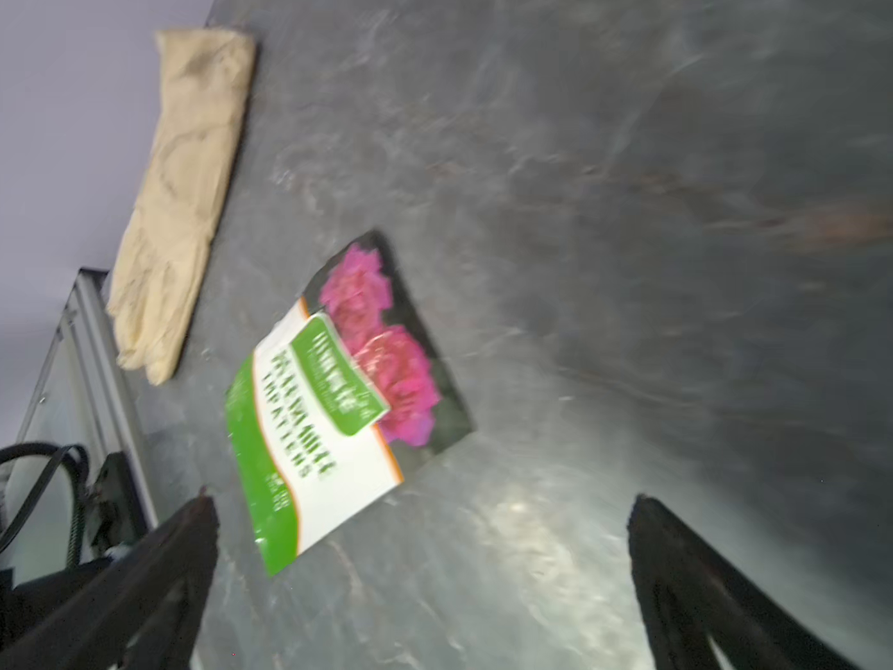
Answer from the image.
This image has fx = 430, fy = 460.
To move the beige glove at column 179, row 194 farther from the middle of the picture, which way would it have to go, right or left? left
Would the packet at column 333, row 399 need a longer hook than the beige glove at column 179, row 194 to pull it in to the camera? no
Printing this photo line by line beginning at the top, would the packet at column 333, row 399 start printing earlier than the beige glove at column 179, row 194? no
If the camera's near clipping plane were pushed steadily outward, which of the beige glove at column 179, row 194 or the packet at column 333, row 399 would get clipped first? the packet
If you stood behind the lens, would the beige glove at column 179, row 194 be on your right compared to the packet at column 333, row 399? no
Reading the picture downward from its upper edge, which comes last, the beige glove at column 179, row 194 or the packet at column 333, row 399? the packet
